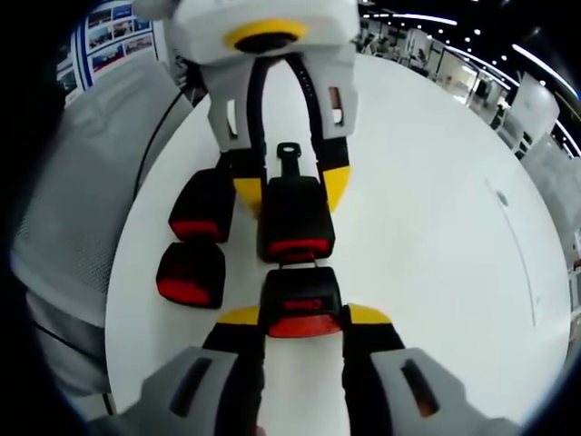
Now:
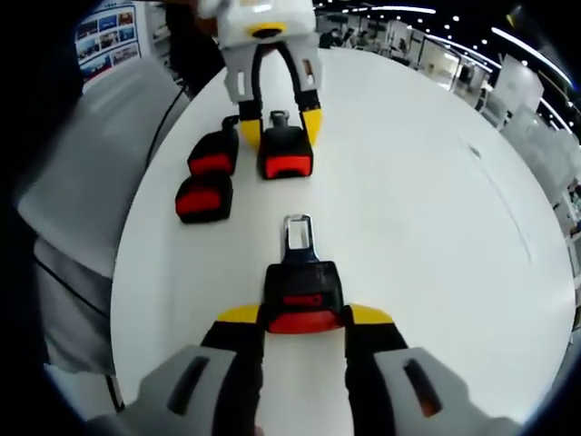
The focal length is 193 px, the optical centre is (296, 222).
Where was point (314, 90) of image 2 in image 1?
[343, 137]
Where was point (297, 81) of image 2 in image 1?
[317, 118]
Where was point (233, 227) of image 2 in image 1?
hidden
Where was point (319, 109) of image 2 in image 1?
[346, 166]
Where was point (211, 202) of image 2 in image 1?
[197, 295]
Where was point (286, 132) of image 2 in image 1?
[298, 188]
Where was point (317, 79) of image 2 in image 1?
[348, 119]
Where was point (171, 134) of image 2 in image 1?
[163, 156]
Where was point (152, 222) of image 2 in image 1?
[138, 285]
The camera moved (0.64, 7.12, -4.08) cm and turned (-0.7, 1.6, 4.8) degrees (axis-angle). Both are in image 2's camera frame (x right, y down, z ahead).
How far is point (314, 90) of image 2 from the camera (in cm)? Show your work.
Match in image 1: (343, 137)
Lens distortion: too large to triangulate
Estimated depth ~ 15.9 cm
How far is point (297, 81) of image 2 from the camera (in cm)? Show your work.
Match in image 1: (317, 118)
Lens distortion: too large to triangulate
Estimated depth ~ 15.2 cm
